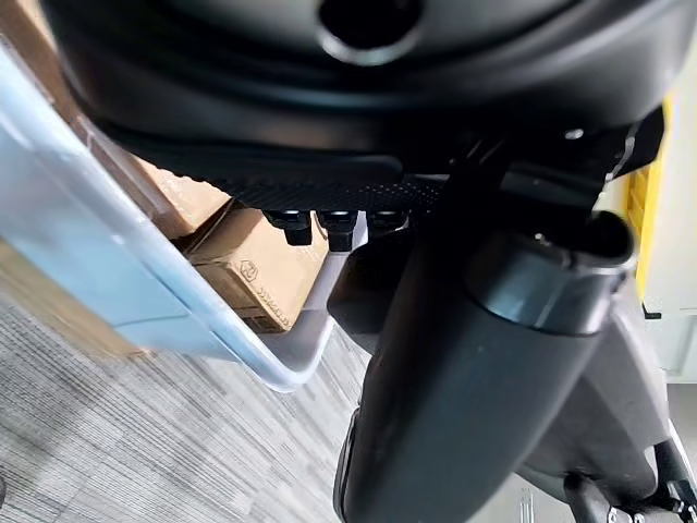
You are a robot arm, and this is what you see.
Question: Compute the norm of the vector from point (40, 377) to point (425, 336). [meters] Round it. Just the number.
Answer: 0.75

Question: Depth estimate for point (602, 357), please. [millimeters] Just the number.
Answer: 143

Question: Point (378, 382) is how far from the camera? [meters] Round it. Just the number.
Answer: 0.08

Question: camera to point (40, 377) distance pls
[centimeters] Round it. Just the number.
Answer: 55

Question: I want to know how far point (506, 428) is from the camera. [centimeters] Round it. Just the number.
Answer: 7

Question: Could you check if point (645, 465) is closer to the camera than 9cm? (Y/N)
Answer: N

